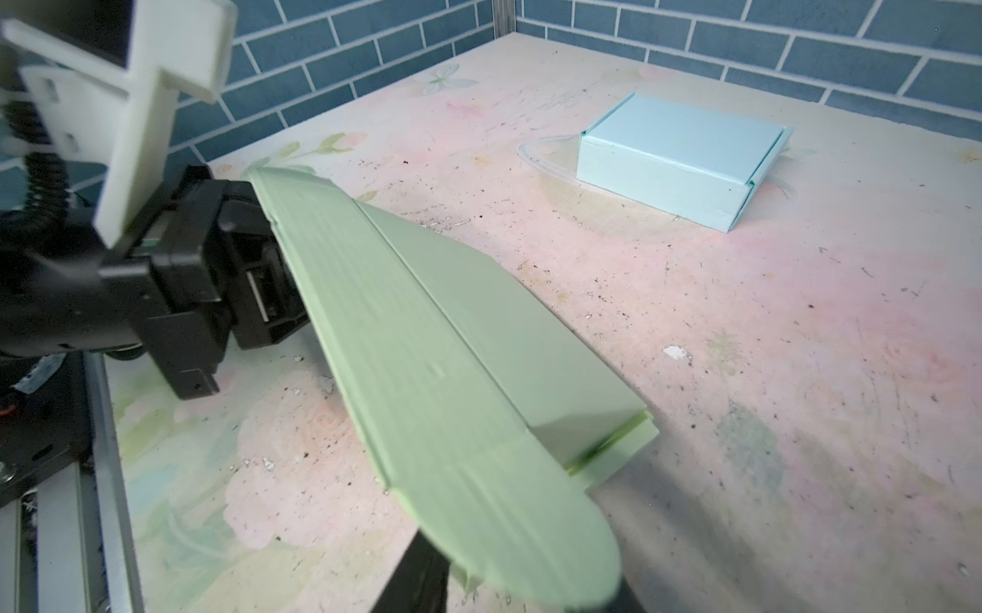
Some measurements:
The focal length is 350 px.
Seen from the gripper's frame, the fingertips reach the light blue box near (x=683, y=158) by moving sixteen centimetres to the right, seven centimetres up and twenty-five centimetres forward.
